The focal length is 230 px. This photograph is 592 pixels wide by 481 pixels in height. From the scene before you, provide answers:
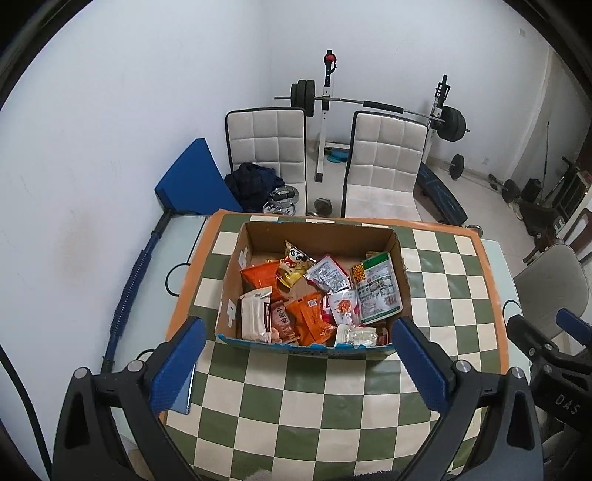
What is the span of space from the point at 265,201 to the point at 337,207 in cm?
72.8

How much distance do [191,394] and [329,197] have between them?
1590 mm

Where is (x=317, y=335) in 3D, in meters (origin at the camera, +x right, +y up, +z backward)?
(0.037, -0.158, -0.403)

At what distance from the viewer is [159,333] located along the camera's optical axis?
42.7 cm

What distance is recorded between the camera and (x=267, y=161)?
1.080 meters

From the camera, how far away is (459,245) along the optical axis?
553mm

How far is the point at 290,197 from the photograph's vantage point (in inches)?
42.41

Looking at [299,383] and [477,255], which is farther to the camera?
[477,255]

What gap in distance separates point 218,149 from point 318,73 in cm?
126.9

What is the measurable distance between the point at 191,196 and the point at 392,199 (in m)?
0.937

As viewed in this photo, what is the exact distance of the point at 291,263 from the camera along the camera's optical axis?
47.4cm

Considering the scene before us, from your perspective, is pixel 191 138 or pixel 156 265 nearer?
pixel 156 265

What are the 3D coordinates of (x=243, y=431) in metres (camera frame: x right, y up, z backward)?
(-0.101, -0.336, -0.312)

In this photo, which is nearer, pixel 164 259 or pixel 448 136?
pixel 164 259

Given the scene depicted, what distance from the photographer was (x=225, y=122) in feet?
3.036

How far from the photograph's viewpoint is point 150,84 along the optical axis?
393mm

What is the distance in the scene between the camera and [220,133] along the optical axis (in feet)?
2.997
